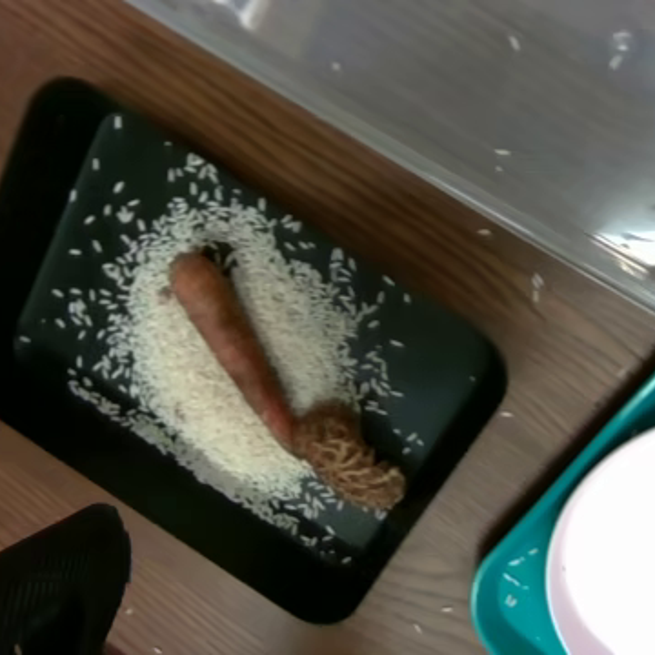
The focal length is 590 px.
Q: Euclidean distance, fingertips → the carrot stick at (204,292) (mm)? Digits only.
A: 240
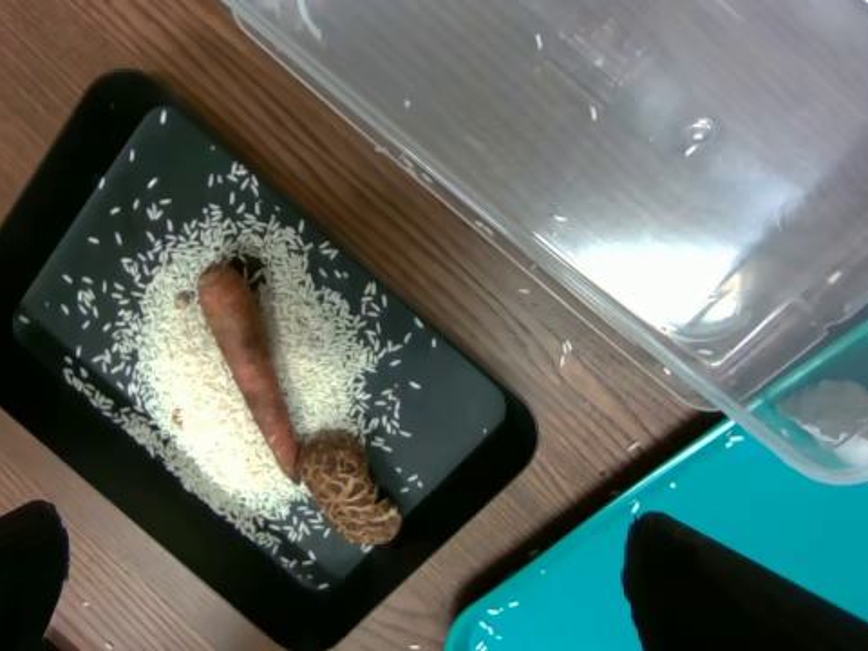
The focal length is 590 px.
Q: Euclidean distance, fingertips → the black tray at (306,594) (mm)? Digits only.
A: 281
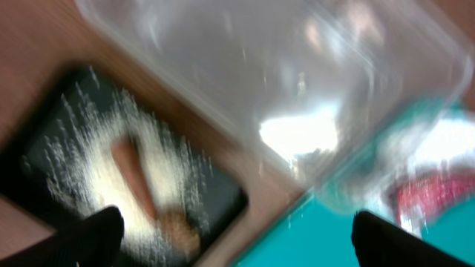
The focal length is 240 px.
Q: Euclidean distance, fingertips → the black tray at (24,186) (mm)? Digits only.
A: 351
